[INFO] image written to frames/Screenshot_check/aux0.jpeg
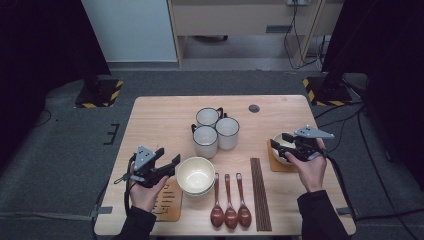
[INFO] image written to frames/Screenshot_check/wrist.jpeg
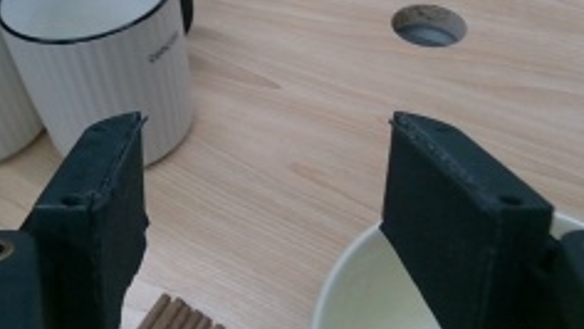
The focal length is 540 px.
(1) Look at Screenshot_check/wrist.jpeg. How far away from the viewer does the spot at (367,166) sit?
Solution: Approximately 29.8 centimeters
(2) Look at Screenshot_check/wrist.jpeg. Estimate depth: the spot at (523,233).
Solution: Approximately 7.6 centimeters
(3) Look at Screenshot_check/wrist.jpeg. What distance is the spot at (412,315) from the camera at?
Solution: Approximately 23.3 centimeters
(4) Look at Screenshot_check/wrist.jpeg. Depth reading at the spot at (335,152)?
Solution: Approximately 30.4 centimeters
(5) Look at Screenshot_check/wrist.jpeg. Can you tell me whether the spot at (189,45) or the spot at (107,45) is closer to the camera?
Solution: The spot at (107,45)
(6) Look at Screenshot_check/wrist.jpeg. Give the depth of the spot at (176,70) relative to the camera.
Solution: Approximately 26.5 centimeters
